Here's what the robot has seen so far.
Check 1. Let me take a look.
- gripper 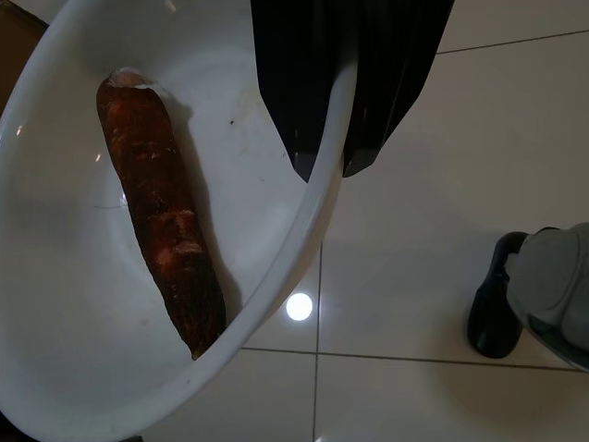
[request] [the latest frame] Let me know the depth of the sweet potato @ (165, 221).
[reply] 122 millimeters
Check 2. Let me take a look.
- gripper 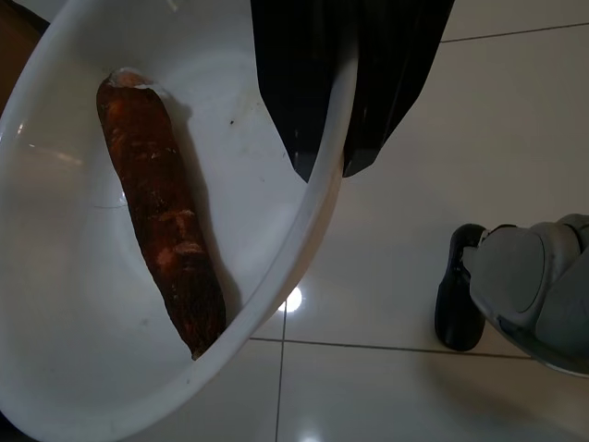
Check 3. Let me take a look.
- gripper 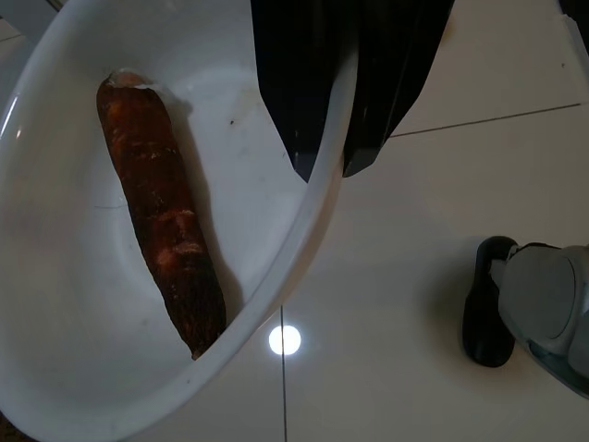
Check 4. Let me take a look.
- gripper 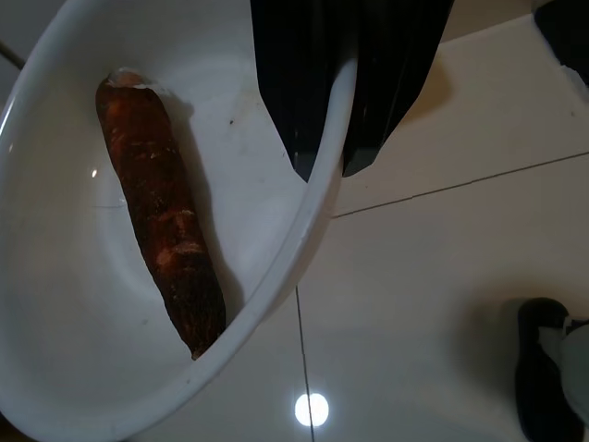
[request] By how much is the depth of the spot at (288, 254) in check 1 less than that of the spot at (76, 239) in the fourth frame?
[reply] 94 millimeters
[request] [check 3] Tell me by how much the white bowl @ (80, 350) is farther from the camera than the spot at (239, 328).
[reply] 60 millimeters
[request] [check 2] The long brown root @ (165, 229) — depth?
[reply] 121 millimeters
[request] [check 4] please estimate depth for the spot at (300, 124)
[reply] 76 millimeters
